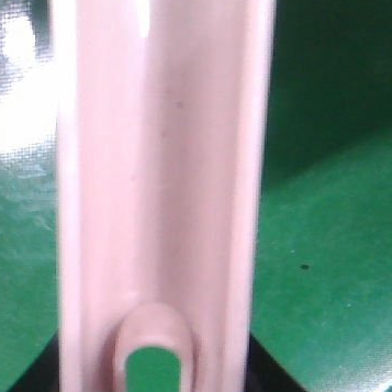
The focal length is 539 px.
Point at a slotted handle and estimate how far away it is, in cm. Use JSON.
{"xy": [157, 150], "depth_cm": 11.0}
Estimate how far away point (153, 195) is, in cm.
11.1
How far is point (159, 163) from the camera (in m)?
0.110
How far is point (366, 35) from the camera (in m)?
0.145
